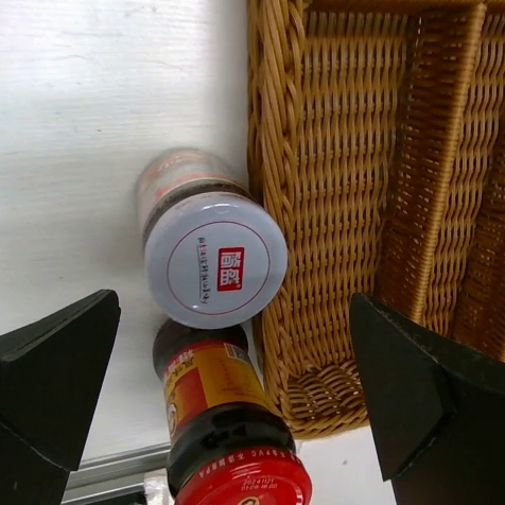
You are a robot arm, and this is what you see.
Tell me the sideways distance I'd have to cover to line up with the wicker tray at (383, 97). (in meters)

0.089 m right

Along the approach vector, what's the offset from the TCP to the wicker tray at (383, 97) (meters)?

0.157 m

